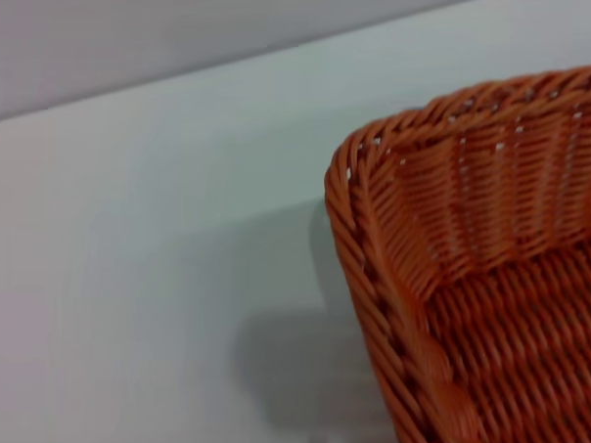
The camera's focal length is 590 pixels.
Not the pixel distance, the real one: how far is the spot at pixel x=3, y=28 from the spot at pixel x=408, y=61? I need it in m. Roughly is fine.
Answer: 0.25 m
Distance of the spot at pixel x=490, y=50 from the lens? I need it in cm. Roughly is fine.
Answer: 39 cm
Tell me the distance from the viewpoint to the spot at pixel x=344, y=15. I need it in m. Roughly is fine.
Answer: 0.41 m
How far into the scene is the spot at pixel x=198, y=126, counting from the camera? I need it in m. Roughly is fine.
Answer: 0.38 m
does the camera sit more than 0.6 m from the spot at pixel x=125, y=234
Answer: No
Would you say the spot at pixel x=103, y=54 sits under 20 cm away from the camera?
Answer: No
